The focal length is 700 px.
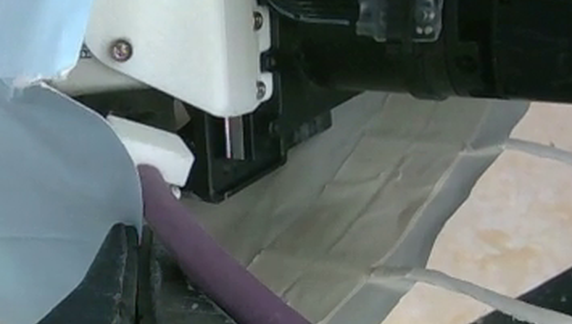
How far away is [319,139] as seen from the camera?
0.26m

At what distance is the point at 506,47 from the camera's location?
0.19 metres

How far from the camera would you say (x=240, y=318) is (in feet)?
0.34

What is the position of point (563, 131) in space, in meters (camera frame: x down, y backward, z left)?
(-0.025, -0.610, -0.215)

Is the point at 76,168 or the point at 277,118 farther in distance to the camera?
the point at 277,118

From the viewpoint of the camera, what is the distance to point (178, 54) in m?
0.16

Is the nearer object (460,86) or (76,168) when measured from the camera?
(76,168)

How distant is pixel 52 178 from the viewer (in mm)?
140

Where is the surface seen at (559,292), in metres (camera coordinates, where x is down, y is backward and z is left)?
(0.095, -0.556, -0.193)

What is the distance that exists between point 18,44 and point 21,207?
4.4cm

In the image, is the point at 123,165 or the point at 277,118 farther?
the point at 277,118

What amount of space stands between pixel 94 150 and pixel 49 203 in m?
0.03

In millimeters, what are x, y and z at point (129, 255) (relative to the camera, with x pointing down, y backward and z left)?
(16, -118, 27)

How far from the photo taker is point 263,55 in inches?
8.02

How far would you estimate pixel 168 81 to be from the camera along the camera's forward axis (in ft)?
0.53

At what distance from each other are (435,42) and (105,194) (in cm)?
10.5

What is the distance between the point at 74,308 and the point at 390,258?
0.512 feet

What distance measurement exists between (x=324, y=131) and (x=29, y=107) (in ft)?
0.49

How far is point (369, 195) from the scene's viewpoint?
253 millimetres

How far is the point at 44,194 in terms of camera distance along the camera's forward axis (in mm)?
145

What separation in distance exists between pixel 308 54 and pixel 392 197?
0.202 ft
